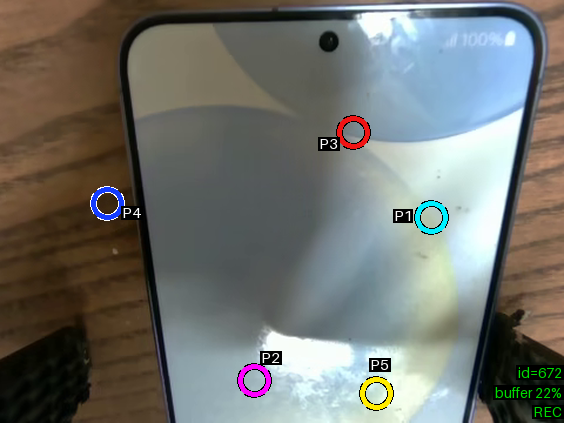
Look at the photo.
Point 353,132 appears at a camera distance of 3 inches.
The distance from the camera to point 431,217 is 3 inches.
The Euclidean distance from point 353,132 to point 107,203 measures 2 inches.
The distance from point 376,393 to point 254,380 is 1 inch.
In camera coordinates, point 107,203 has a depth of 3 inches.
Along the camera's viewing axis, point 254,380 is 4 inches out.
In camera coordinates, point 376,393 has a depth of 4 inches.
